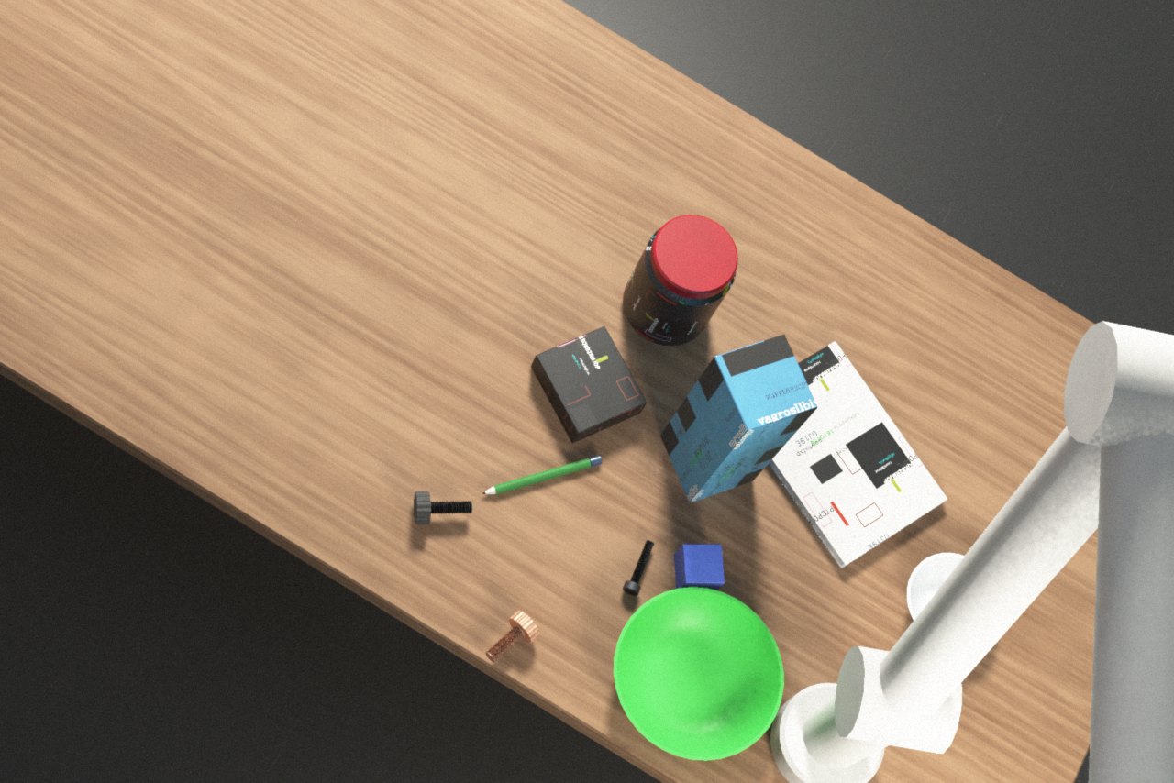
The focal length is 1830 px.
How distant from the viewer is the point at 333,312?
66.10 inches

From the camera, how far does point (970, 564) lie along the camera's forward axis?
1.264 meters

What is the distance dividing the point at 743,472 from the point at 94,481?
3.003 ft

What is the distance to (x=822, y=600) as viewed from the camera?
1.671 meters

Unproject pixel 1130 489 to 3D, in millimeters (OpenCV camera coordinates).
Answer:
(319, 57, 1075)

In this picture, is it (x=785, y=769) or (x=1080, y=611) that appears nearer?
(x=785, y=769)

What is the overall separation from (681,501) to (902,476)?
21.4 centimetres

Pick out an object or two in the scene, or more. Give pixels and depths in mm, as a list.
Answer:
- bolt (634, 581): 1630 mm
- jar (681, 280): 1624 mm

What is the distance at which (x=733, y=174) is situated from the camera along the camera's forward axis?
1814 millimetres

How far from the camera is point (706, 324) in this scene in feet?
5.642

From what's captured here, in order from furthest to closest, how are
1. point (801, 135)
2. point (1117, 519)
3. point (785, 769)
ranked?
point (801, 135) > point (785, 769) > point (1117, 519)

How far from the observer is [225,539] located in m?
2.203

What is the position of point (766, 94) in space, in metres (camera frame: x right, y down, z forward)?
(0.252, -0.418, 2.581)

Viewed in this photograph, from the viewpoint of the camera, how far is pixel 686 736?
1.589 metres

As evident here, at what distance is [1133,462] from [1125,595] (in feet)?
0.256

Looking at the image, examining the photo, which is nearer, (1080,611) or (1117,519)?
(1117,519)

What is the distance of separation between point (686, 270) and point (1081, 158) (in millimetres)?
1218

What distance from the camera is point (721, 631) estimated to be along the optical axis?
1.630 meters
